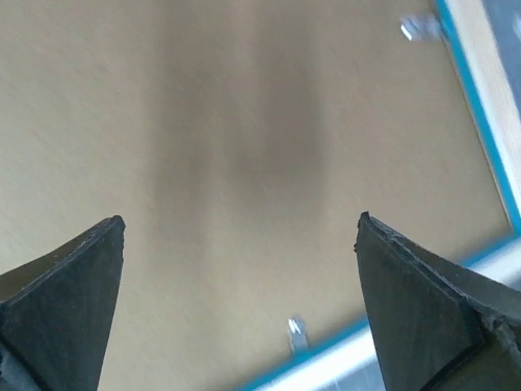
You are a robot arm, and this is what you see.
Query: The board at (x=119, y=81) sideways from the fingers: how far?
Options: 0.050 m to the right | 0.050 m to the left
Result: 0.050 m to the left
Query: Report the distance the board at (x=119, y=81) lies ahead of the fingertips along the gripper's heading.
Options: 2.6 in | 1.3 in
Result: 2.6 in
